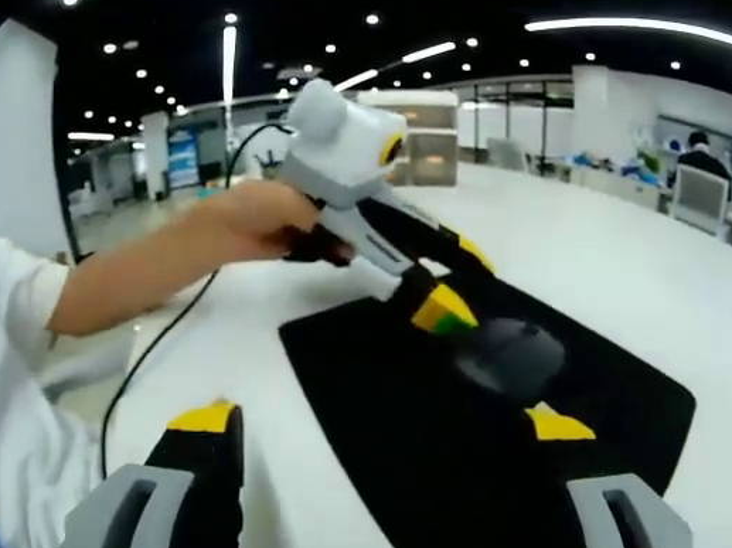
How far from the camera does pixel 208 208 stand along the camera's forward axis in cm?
20.9

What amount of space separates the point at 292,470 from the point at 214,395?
0.075 m

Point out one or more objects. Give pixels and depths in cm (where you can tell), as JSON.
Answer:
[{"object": "mouse", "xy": [510, 354], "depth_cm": 13.8}, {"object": "bare white desk", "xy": [677, 276]}]

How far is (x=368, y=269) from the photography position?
0.179m

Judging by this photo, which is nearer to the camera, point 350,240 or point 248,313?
point 350,240

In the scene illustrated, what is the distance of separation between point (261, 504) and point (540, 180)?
3.521 feet

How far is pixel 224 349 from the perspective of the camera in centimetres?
20.0

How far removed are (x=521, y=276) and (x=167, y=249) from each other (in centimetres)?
33.0

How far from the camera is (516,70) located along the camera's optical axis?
4.237m

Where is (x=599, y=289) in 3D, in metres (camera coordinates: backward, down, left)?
(-0.234, 0.016, -0.233)

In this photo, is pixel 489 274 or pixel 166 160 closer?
pixel 489 274

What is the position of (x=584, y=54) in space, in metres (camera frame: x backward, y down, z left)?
(-2.834, -3.556, -3.403)

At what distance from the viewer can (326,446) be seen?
0.130 m

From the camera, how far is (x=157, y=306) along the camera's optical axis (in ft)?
0.846

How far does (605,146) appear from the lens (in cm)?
334.2

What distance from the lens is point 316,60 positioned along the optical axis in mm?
4745

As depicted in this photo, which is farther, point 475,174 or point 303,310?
point 475,174

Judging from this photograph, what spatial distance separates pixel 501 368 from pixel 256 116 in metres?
7.812
